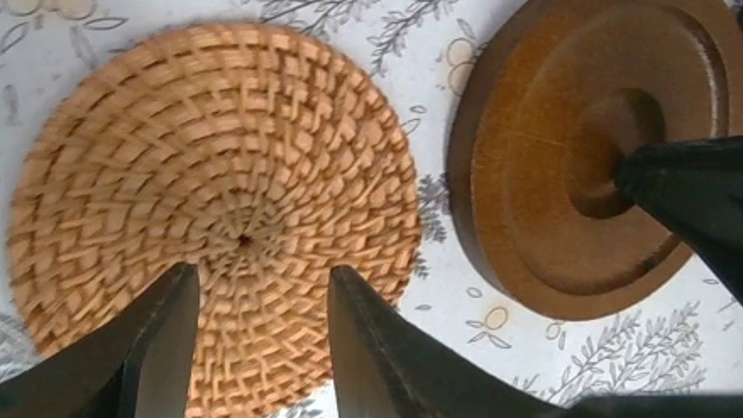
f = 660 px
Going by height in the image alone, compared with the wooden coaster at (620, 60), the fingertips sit lower.
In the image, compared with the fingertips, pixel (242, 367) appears lower.
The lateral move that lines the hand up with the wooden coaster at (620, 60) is 10cm right.
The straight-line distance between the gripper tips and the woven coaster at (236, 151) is 3cm.
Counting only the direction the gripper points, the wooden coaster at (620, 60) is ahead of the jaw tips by 7cm.
